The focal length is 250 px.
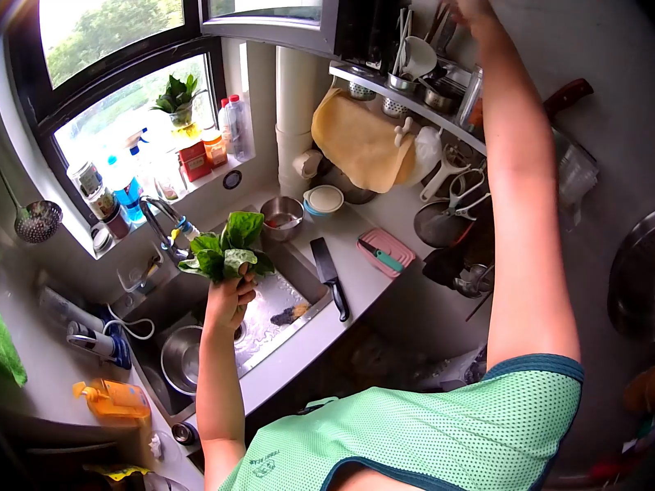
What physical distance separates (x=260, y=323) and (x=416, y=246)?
0.609 m

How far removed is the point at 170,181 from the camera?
613 millimetres

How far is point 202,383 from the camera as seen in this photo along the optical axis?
0.302 m

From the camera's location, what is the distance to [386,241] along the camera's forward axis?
81.3cm

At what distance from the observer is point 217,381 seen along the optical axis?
30.3 centimetres

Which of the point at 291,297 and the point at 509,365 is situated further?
the point at 291,297

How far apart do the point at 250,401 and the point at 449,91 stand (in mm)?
852

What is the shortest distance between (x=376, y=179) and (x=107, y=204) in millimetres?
719

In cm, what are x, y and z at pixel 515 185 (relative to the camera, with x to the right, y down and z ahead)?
(16.7, -5.1, 17.4)

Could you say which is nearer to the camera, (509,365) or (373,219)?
(509,365)

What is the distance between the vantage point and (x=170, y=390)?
2.173 ft

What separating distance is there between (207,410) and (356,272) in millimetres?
575

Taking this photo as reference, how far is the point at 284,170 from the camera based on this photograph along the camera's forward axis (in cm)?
79.9

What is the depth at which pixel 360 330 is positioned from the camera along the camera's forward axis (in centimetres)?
143.9

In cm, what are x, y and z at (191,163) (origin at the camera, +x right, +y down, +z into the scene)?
(-43.5, -25.9, 69.2)

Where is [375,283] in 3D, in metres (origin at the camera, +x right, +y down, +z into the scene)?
(0.148, 0.117, 0.765)

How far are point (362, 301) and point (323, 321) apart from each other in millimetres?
131

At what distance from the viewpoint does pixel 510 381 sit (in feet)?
0.417

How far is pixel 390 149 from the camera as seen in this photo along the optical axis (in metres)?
0.476

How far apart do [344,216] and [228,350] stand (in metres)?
0.634
